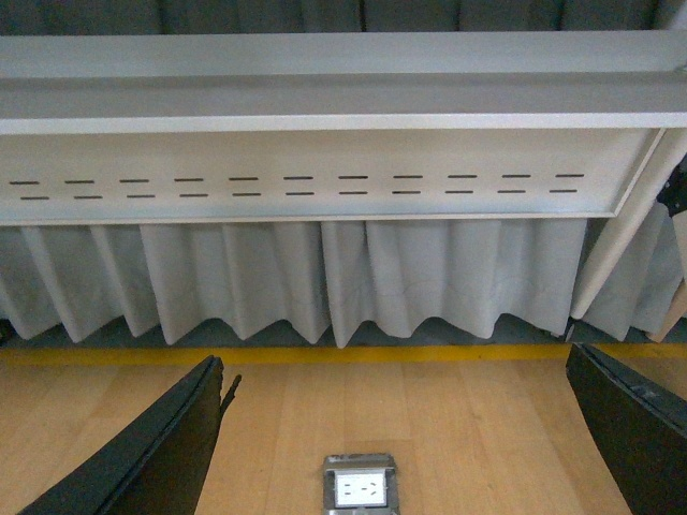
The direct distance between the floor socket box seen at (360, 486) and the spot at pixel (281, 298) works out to 39 cm.
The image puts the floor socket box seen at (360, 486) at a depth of 65 cm.
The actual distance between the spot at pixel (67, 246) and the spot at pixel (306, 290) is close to 47 cm.
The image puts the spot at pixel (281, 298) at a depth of 88 cm.
